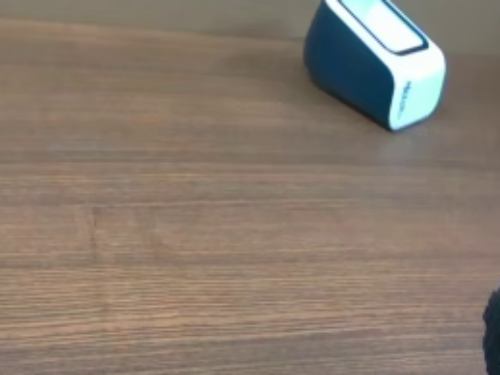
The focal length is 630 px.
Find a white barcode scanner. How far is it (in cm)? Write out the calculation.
Position in the image: (375, 62)
Edges: (316, 19), (439, 94)
Size in pixels = sqrt((439 - 316)^2 + (94 - 19)^2) = 144 px
Physical size: about 12.7 cm
Depth = focal length * physical size / size in pixels = 630 * 12.7 / 144 = 55.6 cm
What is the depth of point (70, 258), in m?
0.347
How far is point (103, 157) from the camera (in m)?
0.436
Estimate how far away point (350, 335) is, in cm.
33.3
